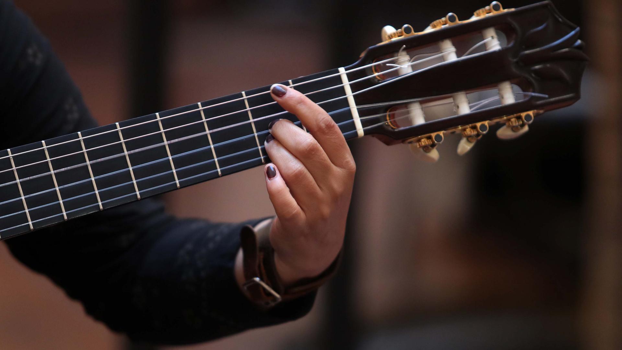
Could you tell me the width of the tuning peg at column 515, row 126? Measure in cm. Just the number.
1.3
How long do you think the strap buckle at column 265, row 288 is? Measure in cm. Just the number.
2.8
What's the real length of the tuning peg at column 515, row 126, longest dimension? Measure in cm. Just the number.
2.8
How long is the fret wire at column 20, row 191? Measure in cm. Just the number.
5.6
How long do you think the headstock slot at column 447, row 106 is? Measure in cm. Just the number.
11.3
